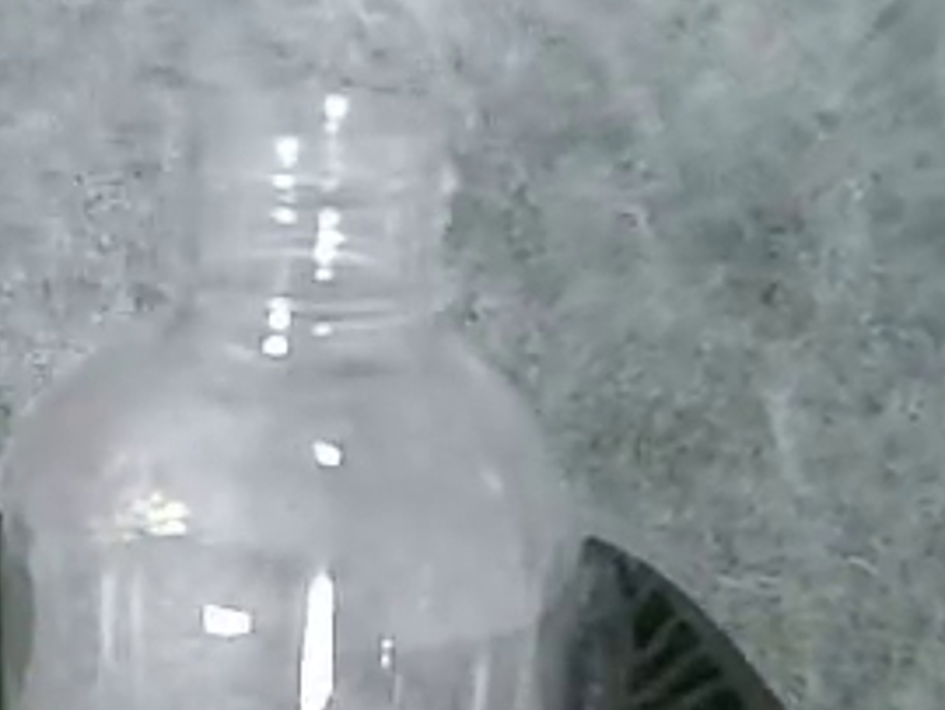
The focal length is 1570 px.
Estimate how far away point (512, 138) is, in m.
0.179
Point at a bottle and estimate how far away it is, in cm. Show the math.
Position in the image: (225, 533)
Opposite edges: (3, 626), (549, 631)
Size in the image = sqrt((549 - 3)^2 + (631 - 626)^2) = 546 px
Actual size ≈ 4.6 cm
Distance from the camera = focal length * actual size / size in the image = 1570 * 4.6 / 546 = 13.2 cm
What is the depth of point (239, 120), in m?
0.179
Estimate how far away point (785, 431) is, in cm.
17.5
